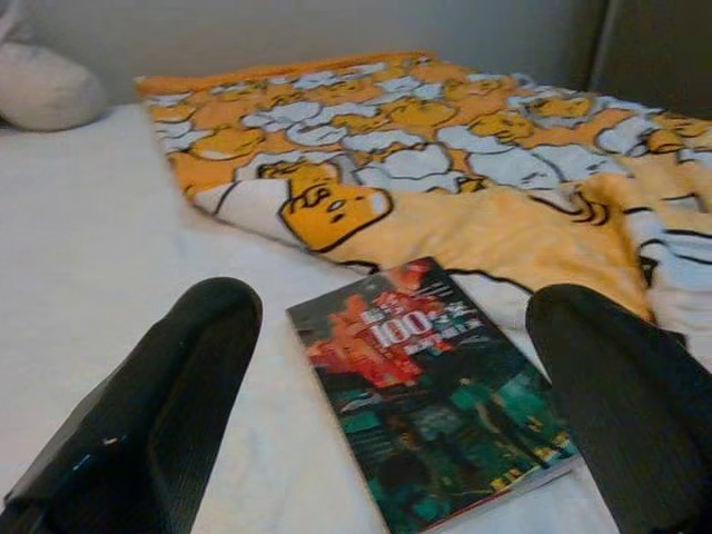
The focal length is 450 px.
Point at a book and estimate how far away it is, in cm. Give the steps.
Position in the image: (434, 384)
Opposite edges: (341, 427), (514, 347)
Size in pixels = √((514 − 341)² + (427 − 347)²) = 191 px
Physical size ≈ 13.3 cm
Distance = focal length × physical size / size in pixels = 450 × 13.3 / 191 = 31.3 cm
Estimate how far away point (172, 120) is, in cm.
82.6
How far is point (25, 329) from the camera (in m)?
0.382
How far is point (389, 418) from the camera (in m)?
0.278
